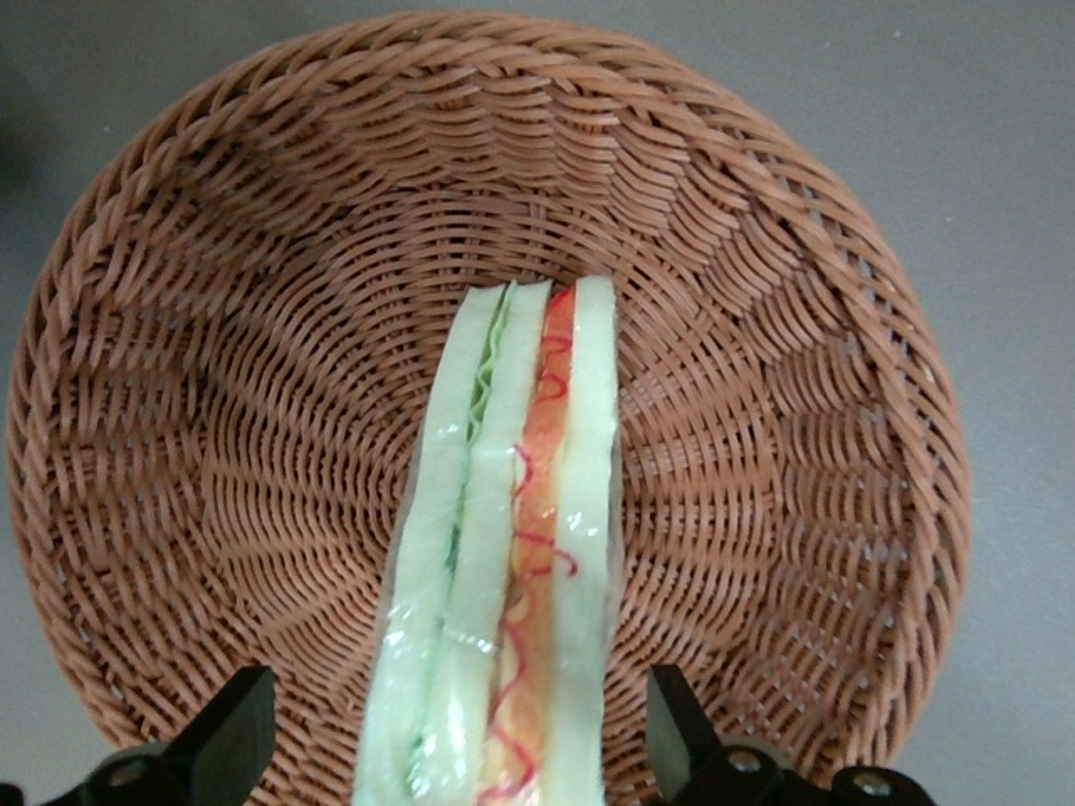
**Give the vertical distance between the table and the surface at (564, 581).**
~9.5 centimetres.

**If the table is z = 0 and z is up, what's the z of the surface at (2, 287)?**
~0.0 centimetres.

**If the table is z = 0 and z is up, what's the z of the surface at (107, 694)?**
~5.4 centimetres.

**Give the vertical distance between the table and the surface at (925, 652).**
~5.5 centimetres.

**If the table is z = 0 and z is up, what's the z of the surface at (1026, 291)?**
~0.0 centimetres.

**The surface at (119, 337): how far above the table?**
~4.0 centimetres.

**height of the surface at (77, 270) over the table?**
~5.7 centimetres.

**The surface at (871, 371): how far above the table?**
~5.0 centimetres.

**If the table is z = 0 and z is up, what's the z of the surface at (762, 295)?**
~2.6 centimetres.

